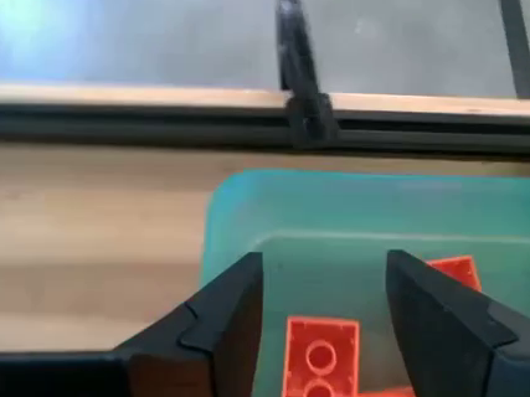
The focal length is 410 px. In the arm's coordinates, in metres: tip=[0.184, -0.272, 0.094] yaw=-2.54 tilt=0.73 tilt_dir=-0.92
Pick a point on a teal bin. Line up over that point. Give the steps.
Teal bin: at (257, 222)
Going straight down, the gripper lands at: (319, 309)
Offset right in the image ≈ -0.032 m
Offset up in the image ≈ 0.045 m
Image right, in the arm's axes = (cos(yaw), sin(yaw)) = (cos(-2.54), sin(-2.54)) = (-0.824, -0.566)
Image up, in the arm's axes = (-sin(yaw), cos(yaw)) = (0.566, -0.824)
Move = offset right × image right + offset up × image up = -0.032 × (-0.824, -0.566) + 0.045 × (0.566, -0.824) = (0.052, -0.019) m
New position = tip + move = (0.184, -0.272) + (0.052, -0.019) = (0.236, -0.291) m
Length of the move = √(0.052² + (-0.019)²) = 0.055 m
Already lined up (within 0.02 m)? 0.055 ≥ 0.02, so no
